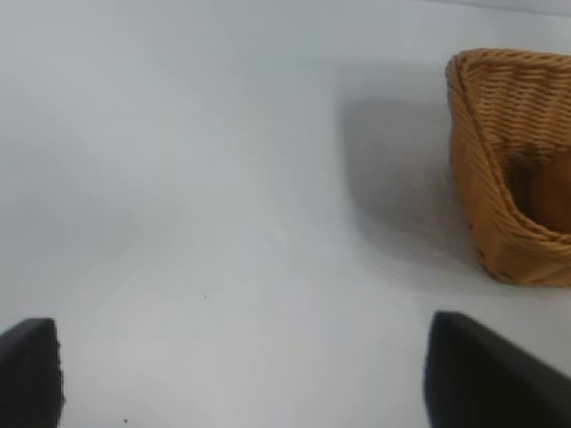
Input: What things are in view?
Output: A brown wicker basket on a white surface, and two dark, blurry gripper fingers at the bottom edge.
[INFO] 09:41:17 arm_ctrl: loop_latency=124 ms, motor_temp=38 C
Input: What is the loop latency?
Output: 124 ms
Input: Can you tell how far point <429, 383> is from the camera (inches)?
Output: 4.9 inches
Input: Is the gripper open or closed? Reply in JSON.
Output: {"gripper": "open"}
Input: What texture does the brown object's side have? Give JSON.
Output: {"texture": "woven"}
